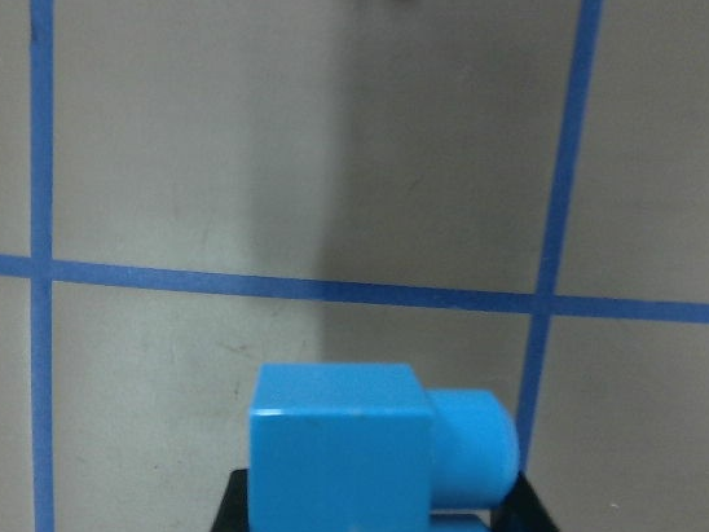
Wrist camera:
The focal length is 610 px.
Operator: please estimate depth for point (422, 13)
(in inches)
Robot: Approximately 11.0 in.
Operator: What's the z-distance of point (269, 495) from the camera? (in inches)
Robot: Approximately 4.9 in.
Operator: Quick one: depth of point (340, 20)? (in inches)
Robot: Approximately 11.0 in.
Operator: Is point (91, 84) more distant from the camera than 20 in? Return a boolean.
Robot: False
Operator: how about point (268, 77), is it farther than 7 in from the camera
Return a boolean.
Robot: True
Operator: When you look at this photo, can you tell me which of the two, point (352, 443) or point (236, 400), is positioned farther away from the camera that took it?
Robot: Point (236, 400).
